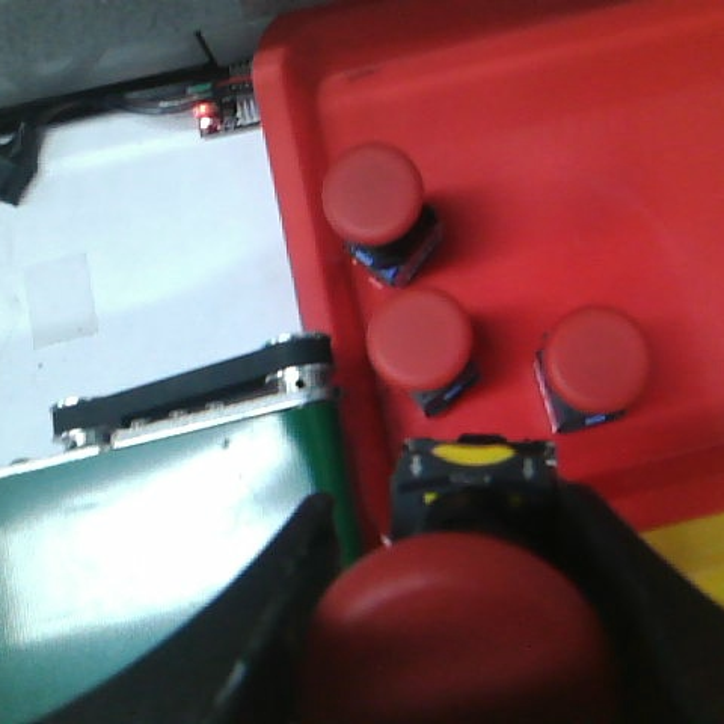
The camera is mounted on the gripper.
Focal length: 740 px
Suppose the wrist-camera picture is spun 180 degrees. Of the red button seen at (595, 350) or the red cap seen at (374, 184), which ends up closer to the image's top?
the red button
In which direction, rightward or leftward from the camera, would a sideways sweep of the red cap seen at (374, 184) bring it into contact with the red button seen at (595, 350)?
rightward
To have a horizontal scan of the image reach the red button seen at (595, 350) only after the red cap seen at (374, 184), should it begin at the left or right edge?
left
